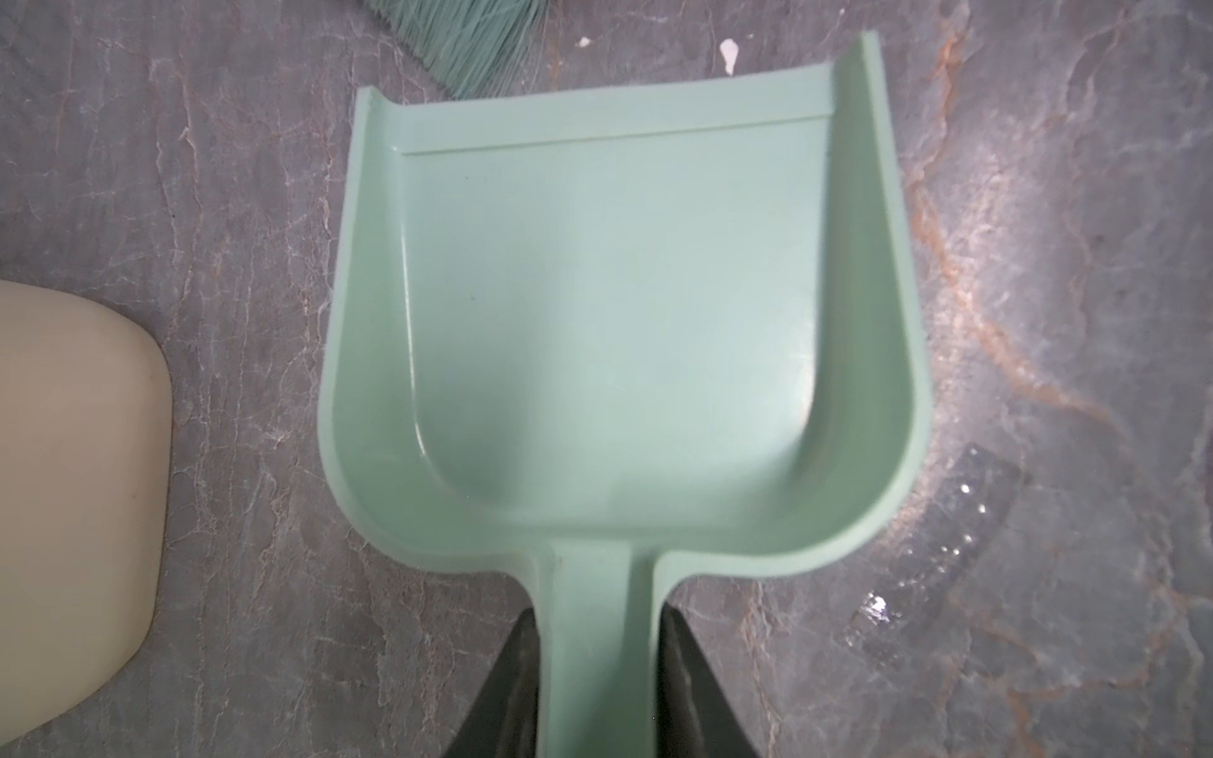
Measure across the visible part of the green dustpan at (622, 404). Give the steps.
True size ≈ 14.5 cm
Edges: (589, 90), (654, 692)
Size in the image = √((654 - 589)² + (692 - 90)²) = 605 px
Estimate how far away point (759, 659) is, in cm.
14.2
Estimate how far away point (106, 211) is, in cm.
21.9
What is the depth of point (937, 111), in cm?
13.2
